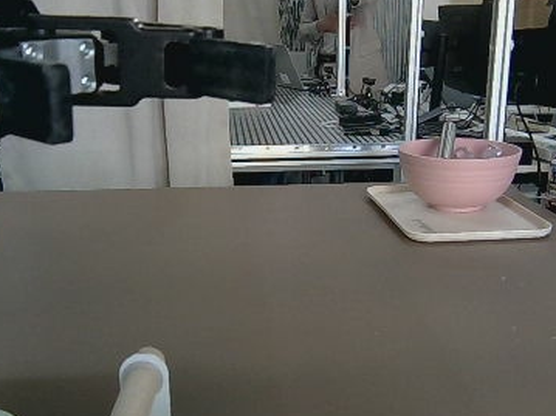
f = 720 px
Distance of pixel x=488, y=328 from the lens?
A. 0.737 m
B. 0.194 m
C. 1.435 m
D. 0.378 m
A.
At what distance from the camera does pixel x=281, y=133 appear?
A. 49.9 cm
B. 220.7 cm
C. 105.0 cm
B.
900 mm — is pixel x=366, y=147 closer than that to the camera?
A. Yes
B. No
B.
